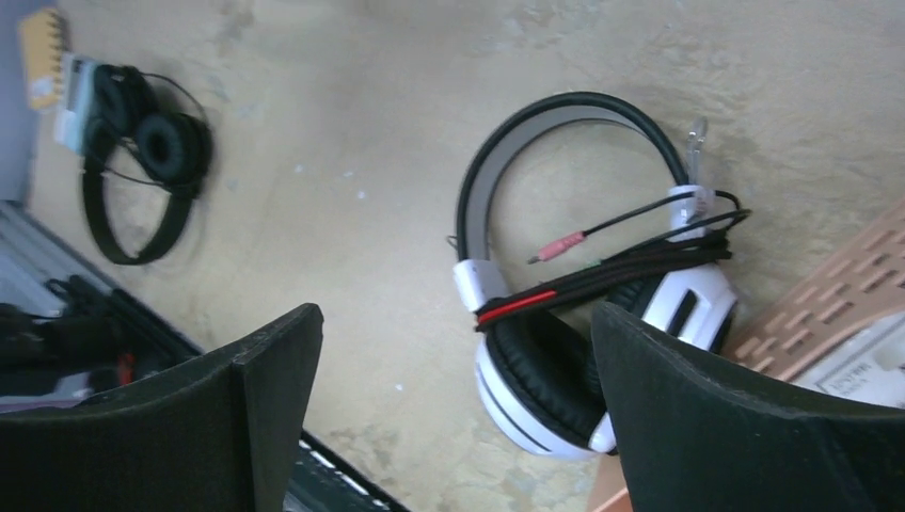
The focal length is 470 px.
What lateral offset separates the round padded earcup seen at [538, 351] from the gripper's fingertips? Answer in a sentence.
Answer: It comes to 44 mm right.
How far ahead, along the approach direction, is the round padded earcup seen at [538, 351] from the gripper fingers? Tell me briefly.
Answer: Roughly 38 mm ahead of the tips.
